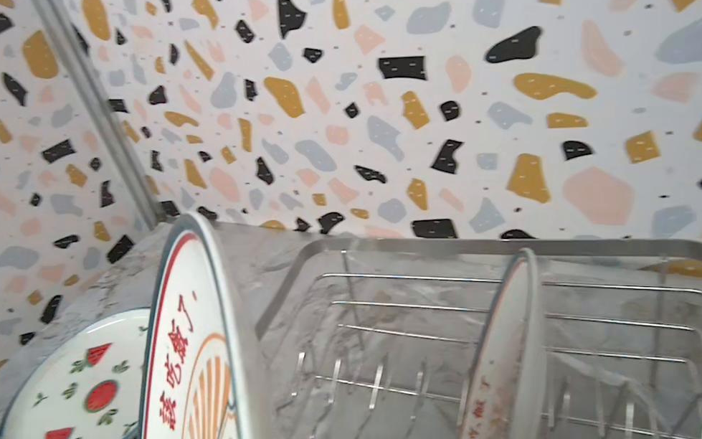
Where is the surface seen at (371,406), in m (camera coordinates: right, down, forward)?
(0.015, 0.156, 0.434)

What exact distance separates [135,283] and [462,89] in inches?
20.29

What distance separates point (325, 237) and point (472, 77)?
11.77 inches

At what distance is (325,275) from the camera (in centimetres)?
58.3

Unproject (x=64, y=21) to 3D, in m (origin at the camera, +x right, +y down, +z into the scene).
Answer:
(-0.447, -0.289, 0.695)

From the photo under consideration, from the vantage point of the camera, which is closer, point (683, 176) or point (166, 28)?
point (683, 176)

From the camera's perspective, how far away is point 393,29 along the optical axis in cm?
50.3

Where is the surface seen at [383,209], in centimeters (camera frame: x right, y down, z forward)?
(3.7, -1.1, 63.7)

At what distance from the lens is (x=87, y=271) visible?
774 millimetres

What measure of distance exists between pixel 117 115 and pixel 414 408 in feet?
2.136

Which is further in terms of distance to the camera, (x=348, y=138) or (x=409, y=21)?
(x=348, y=138)

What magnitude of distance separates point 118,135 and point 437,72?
56.5 centimetres

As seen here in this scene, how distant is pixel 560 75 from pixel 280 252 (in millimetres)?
384

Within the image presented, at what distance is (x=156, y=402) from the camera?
0.626ft

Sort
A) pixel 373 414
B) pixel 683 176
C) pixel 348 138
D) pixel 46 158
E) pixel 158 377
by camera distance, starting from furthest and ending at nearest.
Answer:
pixel 46 158
pixel 348 138
pixel 683 176
pixel 373 414
pixel 158 377

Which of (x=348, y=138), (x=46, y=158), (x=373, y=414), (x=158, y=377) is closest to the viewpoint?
(x=158, y=377)

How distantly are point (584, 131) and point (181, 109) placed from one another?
0.525m

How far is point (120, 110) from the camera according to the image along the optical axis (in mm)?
762

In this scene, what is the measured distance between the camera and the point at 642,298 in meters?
0.475

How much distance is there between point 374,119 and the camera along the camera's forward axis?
0.569 meters

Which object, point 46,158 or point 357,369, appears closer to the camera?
point 357,369

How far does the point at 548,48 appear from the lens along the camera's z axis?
457 millimetres

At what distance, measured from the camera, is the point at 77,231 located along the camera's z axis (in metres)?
0.754
